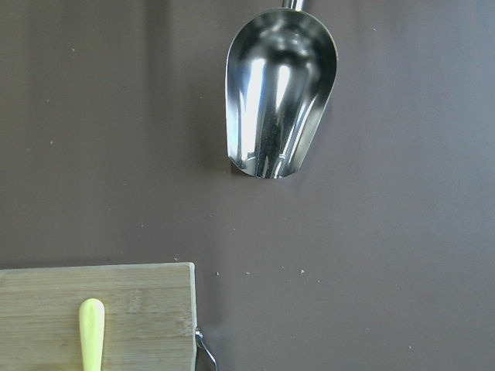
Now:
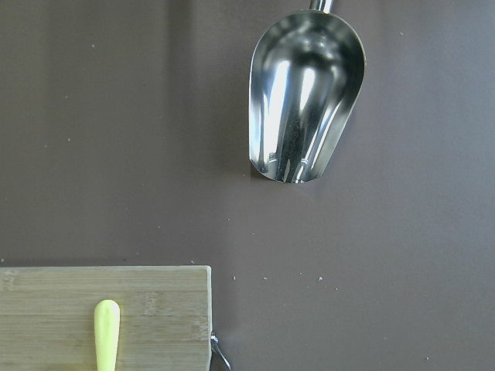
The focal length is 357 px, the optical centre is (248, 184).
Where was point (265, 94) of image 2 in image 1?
[241, 92]
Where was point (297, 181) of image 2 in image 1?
[275, 176]
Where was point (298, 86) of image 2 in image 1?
[273, 84]
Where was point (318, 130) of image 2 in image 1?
[294, 125]
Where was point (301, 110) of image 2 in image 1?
[277, 107]
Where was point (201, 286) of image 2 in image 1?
[184, 282]
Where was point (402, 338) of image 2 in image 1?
[384, 327]
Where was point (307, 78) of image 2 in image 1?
[282, 75]
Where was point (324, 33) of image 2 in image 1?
[297, 31]
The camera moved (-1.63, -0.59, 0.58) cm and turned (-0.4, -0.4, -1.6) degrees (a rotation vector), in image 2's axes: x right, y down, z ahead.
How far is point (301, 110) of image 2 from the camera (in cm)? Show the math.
Same point in image 1: (277, 107)
Lens distortion: small
With the camera's turn undone = (277, 107) rotated by (0.4, 0.4, 1.6) degrees = (282, 105)
Disparity in x = 282 − 301 = -19 px
Pixels from centre = 282 − 248 = 34 px
Depth = (focal length × move right − pixels from centre × move ahead) / disparity = (357 × (-1.63) − 34 × 0.58) / (-19) = (-581.91 − 19.72) / (-19) = -601.63 / (-19) = 31.7 cm
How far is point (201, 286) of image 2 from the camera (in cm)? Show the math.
Same point in image 1: (184, 282)
Lens distortion: small
With the camera's turn undone = (184, 282) rotated by (0.4, 0.4, 1.6) degrees = (184, 277)
Disparity in x = 184 − 201 = -17 px
Pixels from centre = 184 − 248 = -64 px
Depth = (focal length × move right − pixels from centre × move ahead) / disparity = (357 × (-1.63) − (-64) × 0.58) / (-17) = (-581.91 − (-37.12)) / (-17) = -544.79 / (-17) = 32.0 cm
